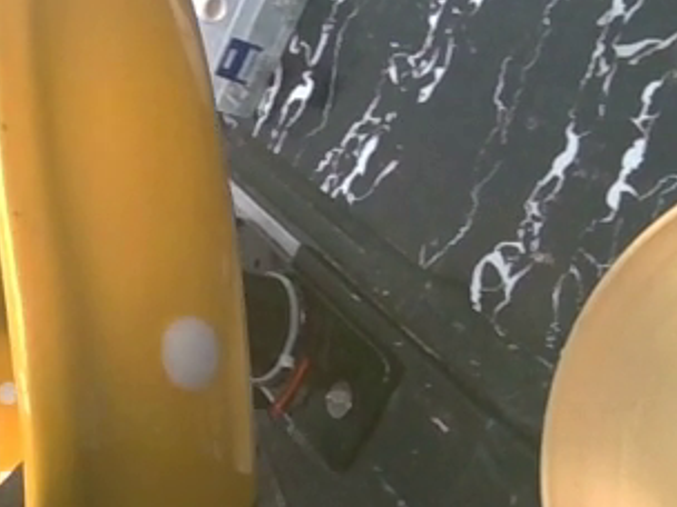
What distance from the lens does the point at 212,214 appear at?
3.76 inches

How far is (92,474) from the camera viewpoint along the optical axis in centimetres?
8.3

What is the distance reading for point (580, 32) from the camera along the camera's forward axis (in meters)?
0.445

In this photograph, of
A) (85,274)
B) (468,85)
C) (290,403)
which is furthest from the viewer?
(290,403)

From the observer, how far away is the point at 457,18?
1.676 ft

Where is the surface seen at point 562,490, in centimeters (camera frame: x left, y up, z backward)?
(-7.9, -8.6, -36.3)

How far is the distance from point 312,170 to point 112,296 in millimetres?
508

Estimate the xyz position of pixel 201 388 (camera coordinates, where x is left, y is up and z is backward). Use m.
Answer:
(0.013, -0.013, -0.090)

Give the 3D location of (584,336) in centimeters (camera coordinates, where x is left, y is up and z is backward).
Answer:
(-8.6, -3.0, -36.3)

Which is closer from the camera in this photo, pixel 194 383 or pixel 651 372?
pixel 194 383

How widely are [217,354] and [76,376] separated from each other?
15mm

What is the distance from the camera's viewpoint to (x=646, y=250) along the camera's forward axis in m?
0.348

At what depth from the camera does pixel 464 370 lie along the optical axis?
462mm

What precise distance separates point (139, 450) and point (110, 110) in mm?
32

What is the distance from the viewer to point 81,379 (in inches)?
3.25

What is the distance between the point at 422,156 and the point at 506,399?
0.138 metres

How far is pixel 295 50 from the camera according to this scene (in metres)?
0.632

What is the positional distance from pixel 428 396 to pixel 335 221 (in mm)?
130

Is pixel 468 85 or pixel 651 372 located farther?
pixel 468 85

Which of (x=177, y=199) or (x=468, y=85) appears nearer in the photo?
(x=177, y=199)

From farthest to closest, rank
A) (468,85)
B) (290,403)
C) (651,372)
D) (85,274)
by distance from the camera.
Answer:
(290,403)
(468,85)
(651,372)
(85,274)

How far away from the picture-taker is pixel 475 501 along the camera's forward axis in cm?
44.0

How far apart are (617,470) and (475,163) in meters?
0.173
